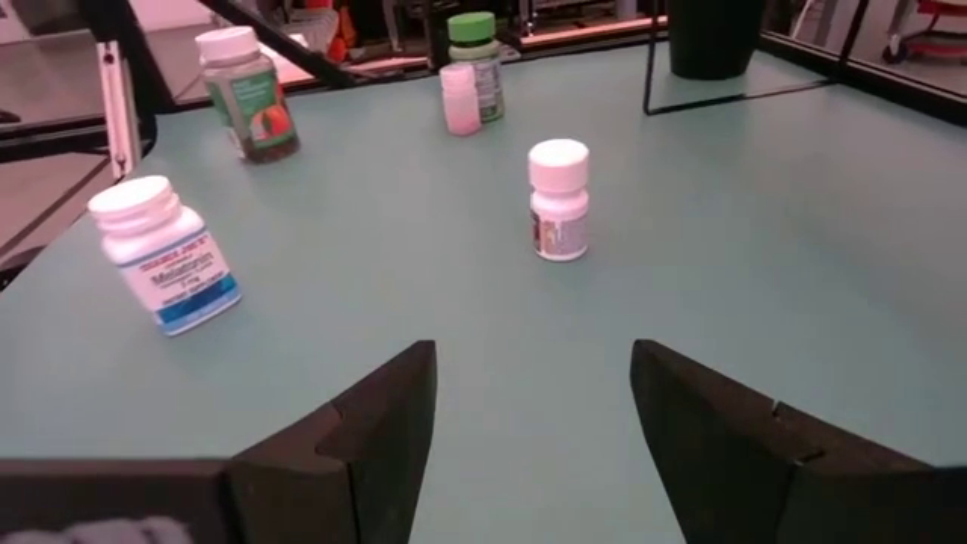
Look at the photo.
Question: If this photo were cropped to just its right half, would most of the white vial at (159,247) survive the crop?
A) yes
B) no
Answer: B

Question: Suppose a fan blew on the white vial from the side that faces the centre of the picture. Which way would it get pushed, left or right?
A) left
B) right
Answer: A

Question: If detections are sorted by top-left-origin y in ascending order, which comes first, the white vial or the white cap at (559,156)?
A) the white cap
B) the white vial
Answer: A

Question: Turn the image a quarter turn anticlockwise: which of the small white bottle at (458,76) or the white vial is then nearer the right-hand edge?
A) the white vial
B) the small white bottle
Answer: A

